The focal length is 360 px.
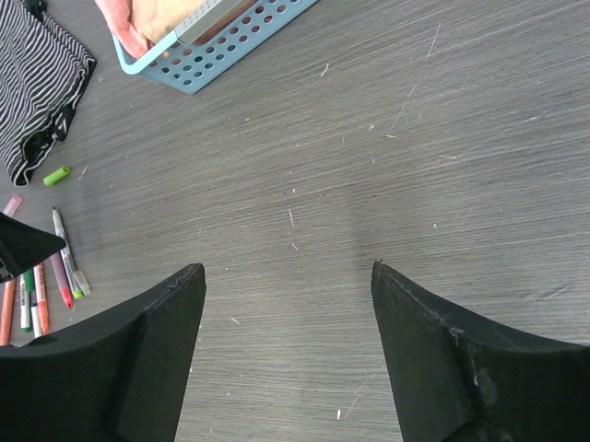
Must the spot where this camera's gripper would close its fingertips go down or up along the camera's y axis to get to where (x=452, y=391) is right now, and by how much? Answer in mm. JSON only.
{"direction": "down", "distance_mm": 17}

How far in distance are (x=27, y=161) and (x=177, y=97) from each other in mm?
263

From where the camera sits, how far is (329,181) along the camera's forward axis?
12.41 inches

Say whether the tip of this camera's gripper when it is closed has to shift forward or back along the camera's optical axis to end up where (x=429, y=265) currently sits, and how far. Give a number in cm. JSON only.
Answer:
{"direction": "forward", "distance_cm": 12.5}

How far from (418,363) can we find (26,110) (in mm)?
621

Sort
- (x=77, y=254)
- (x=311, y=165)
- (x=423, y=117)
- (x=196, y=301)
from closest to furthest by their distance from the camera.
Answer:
(x=196, y=301)
(x=423, y=117)
(x=311, y=165)
(x=77, y=254)

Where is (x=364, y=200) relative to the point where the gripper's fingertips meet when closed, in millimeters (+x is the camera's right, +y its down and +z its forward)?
(64, -39, 151)

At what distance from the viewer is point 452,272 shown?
0.876ft

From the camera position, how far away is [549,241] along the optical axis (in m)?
0.242

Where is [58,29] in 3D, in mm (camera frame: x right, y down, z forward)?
(-325, -274, 502)

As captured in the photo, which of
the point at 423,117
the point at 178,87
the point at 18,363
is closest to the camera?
the point at 18,363

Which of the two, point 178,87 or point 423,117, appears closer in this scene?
point 423,117

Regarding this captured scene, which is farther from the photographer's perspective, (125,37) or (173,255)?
(173,255)

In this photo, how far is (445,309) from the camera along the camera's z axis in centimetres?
9.2

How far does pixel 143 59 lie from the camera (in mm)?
310

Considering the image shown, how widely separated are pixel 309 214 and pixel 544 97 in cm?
19.3

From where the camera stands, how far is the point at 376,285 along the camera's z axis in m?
0.140

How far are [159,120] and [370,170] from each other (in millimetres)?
254

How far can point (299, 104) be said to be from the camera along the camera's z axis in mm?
334

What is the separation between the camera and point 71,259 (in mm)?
464

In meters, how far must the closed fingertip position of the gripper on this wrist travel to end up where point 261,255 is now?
0.193

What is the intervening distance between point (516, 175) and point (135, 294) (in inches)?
15.26

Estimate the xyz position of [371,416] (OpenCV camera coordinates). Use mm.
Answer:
(64, 152, 285)

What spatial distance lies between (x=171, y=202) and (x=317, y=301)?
19.8 cm

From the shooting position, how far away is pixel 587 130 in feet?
0.777

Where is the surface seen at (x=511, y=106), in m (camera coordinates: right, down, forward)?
(0.159, -0.086, 0.257)

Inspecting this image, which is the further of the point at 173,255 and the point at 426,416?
the point at 173,255
